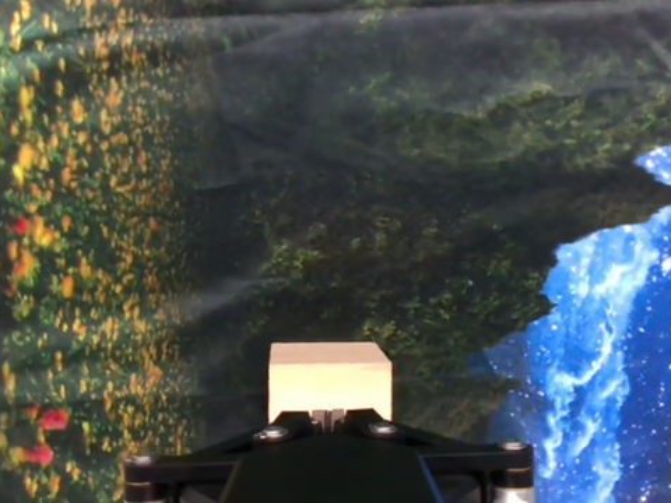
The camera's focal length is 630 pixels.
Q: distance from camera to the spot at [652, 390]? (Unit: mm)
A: approx. 380 millimetres
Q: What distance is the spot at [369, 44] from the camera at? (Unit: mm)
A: approx. 360 millimetres
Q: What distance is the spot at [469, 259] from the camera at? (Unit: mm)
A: approx. 368 millimetres
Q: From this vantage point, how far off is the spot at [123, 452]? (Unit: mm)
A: approx. 354 millimetres
